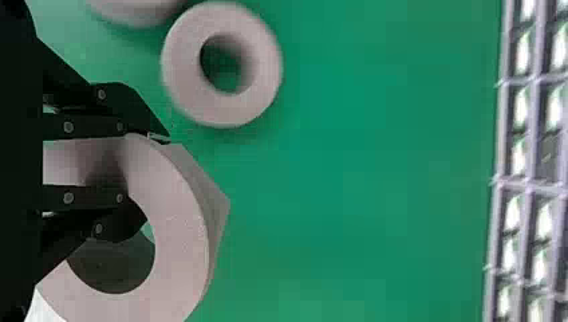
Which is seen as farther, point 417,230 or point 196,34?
point 417,230

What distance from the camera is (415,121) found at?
407 millimetres

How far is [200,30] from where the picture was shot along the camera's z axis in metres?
0.225

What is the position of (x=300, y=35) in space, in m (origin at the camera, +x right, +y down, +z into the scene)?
(0.017, -0.141, 0.318)

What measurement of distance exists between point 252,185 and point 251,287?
0.117m

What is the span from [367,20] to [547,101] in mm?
303

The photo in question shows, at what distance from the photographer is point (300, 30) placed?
317 millimetres

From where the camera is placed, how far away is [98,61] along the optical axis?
0.242 meters

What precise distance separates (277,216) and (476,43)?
40.7 cm

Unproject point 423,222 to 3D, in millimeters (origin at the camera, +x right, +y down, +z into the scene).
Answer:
(211, 89, 438)

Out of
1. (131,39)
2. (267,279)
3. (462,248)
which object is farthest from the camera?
(462,248)

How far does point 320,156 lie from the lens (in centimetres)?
34.6

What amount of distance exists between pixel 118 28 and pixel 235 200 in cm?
18.8

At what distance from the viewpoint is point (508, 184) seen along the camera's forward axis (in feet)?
1.574

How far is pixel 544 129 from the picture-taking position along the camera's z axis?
0.427 meters

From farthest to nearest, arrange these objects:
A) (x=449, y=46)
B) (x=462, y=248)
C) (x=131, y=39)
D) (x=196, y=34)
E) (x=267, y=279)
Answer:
1. (x=462, y=248)
2. (x=449, y=46)
3. (x=267, y=279)
4. (x=131, y=39)
5. (x=196, y=34)

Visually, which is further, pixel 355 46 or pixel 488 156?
pixel 488 156

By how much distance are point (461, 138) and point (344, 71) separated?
243 millimetres

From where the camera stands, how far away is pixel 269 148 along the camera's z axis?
31.7 centimetres

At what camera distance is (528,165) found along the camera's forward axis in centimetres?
45.1

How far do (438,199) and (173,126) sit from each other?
395 millimetres

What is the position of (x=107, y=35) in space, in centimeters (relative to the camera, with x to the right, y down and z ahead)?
(-15.0, -10.8, 24.2)

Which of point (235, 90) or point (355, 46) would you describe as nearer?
point (235, 90)
